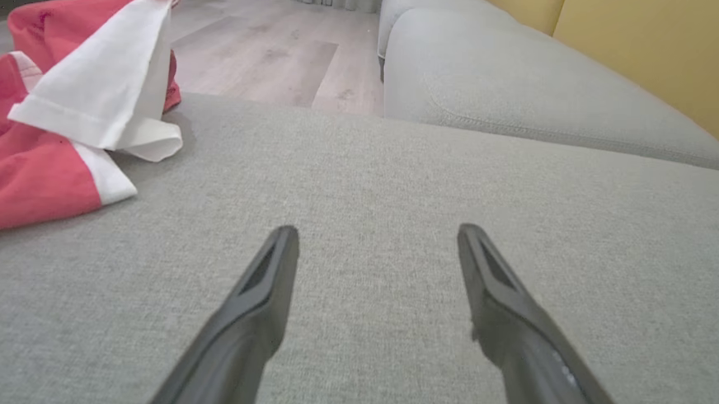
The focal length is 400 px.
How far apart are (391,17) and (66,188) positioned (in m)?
1.665

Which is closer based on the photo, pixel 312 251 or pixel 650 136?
pixel 312 251

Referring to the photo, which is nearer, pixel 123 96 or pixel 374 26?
pixel 123 96

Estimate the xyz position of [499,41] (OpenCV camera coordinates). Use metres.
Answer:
(0.342, -0.392, 0.969)

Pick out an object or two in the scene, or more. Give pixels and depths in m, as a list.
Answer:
- yellow upholstered backrest [714,39]: 0.768 m

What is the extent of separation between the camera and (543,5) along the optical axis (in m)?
1.613

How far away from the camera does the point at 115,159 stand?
286 millimetres

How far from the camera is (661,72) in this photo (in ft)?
2.973

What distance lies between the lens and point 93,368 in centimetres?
16.2

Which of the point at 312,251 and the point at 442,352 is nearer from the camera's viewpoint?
the point at 442,352

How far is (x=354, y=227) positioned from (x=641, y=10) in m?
1.197

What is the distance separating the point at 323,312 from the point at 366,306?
0.021 m

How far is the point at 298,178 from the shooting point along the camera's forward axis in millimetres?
287

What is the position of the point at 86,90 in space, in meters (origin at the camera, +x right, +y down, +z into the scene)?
(-0.165, -0.068, 0.247)

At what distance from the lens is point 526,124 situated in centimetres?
59.6

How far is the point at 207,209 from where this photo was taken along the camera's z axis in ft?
0.812

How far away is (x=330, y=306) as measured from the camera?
19.7 centimetres

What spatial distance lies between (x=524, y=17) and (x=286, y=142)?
1.839 meters
